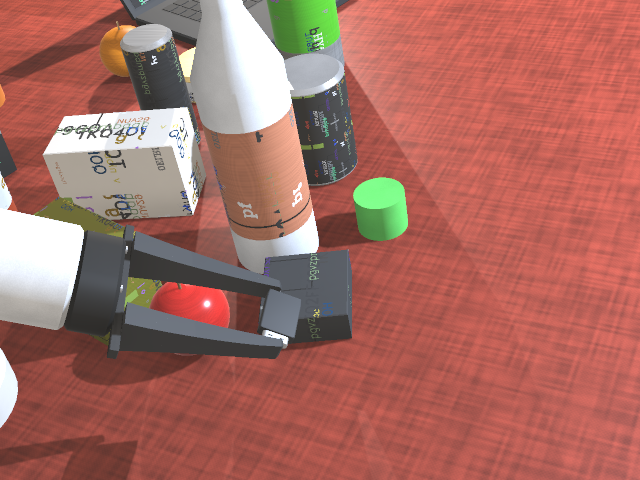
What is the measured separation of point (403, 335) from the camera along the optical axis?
2.462ft

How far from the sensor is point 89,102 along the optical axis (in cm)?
112.1

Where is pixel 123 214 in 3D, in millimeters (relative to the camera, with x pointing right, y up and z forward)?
(-194, 25, 924)

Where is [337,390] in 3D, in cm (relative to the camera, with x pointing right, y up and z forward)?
(1.3, -11.5, 71.7)

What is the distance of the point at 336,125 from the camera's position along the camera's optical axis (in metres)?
0.88

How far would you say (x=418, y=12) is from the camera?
1.17 meters

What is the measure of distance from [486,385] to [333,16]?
511mm

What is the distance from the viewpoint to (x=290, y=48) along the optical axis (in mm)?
1052

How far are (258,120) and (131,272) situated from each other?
0.565 feet

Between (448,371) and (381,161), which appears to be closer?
(448,371)

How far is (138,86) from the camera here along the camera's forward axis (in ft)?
3.11

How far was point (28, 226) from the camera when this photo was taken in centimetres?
57.0

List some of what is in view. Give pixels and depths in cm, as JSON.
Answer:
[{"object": "cylinder", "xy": [381, 209], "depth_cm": 82.1}, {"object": "can", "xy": [322, 117], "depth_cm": 87.0}]

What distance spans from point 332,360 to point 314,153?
0.769ft

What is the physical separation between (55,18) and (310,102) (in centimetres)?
62.1

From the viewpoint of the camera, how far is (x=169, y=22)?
1229 mm

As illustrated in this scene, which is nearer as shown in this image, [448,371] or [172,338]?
[172,338]

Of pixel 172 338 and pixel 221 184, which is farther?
pixel 221 184
